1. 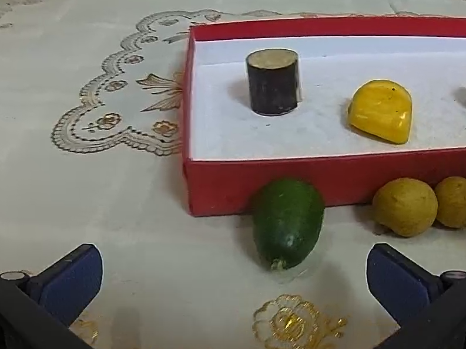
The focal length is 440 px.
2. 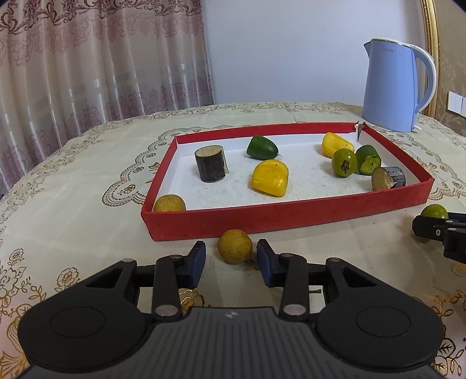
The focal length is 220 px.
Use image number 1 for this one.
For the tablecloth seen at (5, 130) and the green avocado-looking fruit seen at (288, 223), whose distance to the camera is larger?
The tablecloth

